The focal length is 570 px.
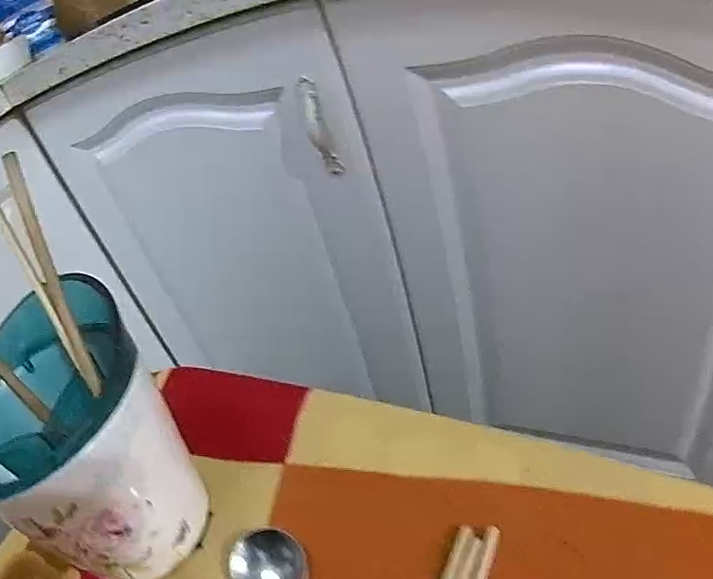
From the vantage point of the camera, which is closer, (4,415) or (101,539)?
(101,539)

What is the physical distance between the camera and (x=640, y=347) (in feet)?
1.865

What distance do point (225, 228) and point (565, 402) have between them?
1.547 ft

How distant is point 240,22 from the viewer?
1.630 feet

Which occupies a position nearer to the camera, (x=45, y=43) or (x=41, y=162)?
(x=41, y=162)

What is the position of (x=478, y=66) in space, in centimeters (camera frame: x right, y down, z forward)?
(10.6, -19.8, 45.7)

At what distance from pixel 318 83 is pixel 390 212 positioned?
156 millimetres

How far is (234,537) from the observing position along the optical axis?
287mm

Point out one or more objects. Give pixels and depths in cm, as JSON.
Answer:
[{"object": "table", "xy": [607, 546], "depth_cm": 23.3}]

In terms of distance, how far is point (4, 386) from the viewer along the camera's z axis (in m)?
0.277

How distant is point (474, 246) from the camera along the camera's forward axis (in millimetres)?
582

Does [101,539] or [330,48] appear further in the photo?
[330,48]

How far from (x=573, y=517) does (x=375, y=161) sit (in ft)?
1.316

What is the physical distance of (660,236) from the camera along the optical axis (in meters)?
0.483

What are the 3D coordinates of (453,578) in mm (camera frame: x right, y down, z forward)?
(48, 130, 233)

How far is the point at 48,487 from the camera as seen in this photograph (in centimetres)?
20.5

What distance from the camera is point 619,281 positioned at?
0.533 metres
